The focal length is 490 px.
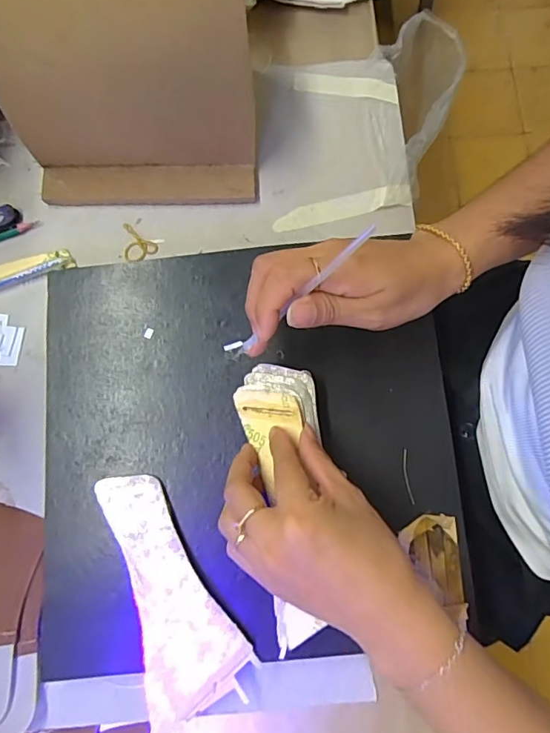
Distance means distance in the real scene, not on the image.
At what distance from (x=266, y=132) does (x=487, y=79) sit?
114.7 centimetres

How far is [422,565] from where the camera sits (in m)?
0.355

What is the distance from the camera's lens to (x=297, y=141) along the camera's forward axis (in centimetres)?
43.7

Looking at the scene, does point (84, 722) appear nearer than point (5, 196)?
Yes

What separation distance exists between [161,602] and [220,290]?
0.755ft

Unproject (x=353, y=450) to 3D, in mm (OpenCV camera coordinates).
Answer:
(60, 63, 377)

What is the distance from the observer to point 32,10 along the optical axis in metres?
0.313

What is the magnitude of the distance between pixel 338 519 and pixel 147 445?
0.550 ft

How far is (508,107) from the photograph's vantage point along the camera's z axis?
1.248 m

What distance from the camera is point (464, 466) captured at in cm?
40.5

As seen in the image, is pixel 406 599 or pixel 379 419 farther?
pixel 379 419

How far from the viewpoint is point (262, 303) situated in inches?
11.09

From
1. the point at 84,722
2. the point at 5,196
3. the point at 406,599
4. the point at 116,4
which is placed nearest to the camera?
the point at 406,599

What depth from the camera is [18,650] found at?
0.369 m

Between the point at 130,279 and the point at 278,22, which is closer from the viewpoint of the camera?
the point at 130,279

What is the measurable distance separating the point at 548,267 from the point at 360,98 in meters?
0.283

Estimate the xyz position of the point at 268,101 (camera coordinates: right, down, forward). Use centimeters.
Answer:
(-0.6, -24.6, 44.3)

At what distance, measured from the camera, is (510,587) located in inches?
16.45

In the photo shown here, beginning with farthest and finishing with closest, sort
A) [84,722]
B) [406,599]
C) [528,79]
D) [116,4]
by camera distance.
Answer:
[528,79], [84,722], [116,4], [406,599]

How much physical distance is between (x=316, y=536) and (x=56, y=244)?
0.327 metres

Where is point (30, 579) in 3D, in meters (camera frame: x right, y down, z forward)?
(-0.182, 0.158, 0.379)

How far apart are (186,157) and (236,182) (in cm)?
4.7

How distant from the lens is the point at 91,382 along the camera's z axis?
0.382 m
